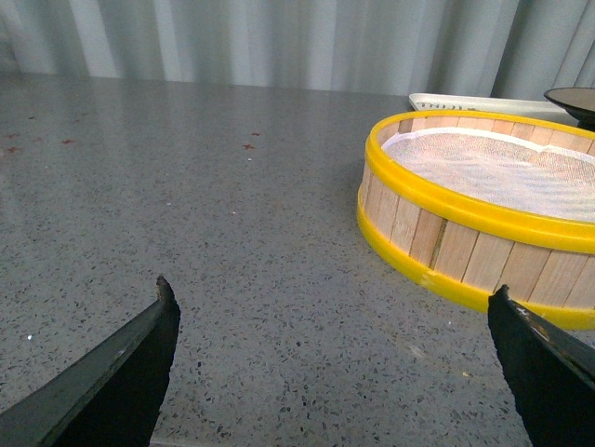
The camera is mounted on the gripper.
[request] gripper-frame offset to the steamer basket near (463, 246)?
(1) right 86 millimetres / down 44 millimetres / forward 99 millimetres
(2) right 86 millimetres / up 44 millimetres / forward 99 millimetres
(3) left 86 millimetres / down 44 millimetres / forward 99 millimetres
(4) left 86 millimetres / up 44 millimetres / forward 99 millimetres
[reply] (1)
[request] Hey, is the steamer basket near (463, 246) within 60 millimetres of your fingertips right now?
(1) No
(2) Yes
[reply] (1)
